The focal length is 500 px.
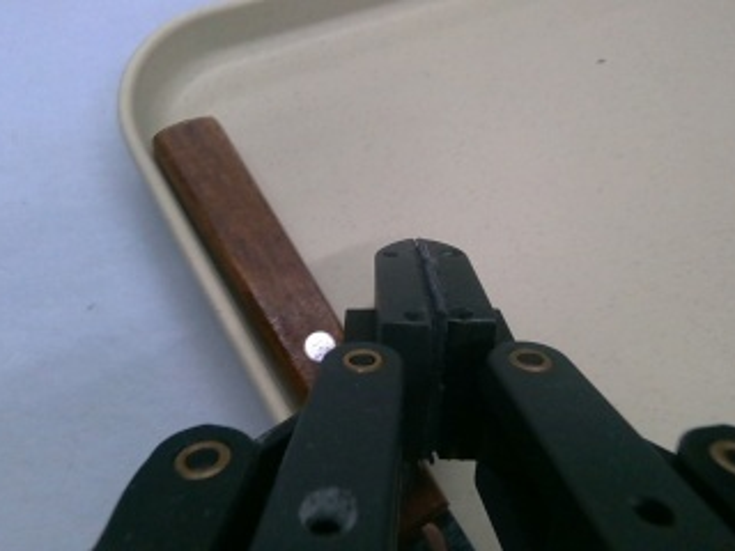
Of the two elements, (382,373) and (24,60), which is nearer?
(382,373)

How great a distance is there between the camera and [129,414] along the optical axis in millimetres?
98

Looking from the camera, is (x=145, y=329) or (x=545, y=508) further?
(x=145, y=329)

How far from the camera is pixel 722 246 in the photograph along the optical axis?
0.460 ft

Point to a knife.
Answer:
(253,269)

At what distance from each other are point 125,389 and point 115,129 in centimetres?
6.7

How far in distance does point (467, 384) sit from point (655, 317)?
0.076 meters

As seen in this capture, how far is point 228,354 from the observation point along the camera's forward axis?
4.15 inches

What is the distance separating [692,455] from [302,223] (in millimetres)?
89

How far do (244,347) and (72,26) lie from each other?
0.110m

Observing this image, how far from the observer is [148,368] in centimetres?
10.2

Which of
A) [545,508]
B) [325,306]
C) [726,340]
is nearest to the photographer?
[545,508]

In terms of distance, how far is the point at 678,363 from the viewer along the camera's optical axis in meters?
0.122

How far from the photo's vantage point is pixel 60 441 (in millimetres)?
94

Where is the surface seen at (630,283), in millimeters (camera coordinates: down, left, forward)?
(2, -69, 130)

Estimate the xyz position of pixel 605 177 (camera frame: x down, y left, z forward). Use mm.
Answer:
(-28, -68, 143)

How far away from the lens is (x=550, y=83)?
155 mm

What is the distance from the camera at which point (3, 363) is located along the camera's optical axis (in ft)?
0.322
